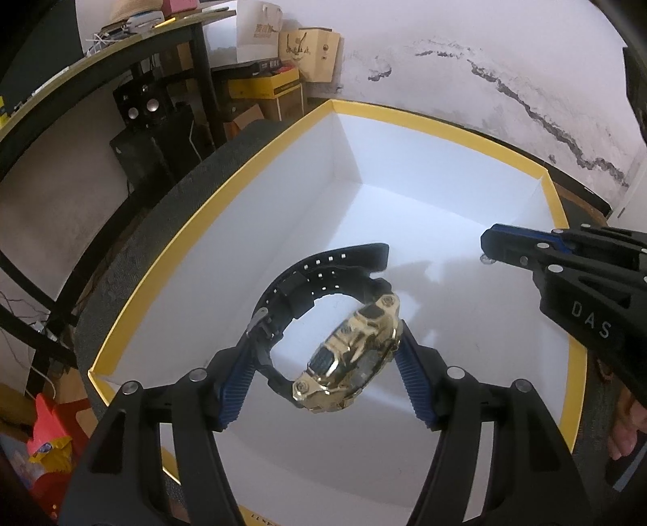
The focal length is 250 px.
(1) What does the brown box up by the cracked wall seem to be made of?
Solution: Cardboard
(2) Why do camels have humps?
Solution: Their humps store fat that they can use for energy when food is scarce.
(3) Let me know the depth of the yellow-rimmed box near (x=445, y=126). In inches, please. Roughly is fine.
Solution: 8
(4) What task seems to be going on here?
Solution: A gripper seems to be picking up or placing a watch at a white box.
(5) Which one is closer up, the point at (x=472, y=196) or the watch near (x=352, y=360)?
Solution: watch near (x=352, y=360)
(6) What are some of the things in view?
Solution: Watch, white box, black grippers, cardboard boxes, shelf
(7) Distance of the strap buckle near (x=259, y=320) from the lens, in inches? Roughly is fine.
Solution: 4
